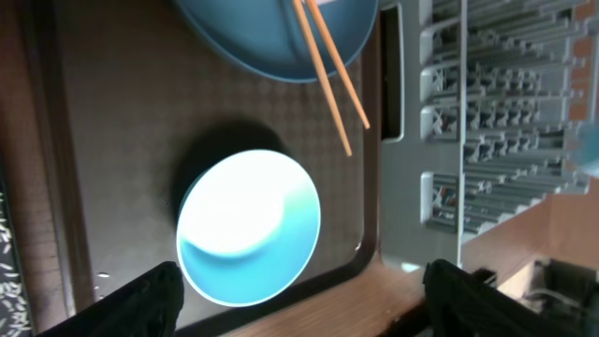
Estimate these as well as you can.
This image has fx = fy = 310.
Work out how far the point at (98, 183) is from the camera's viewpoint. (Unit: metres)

~0.209 metres.

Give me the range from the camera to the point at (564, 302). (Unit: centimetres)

~258.4 centimetres.

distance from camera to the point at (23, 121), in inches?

~7.2 inches.

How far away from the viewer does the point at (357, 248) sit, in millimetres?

~365 millimetres.

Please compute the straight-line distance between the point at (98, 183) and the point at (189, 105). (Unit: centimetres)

~8.5 centimetres.

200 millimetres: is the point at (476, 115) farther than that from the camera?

Yes.

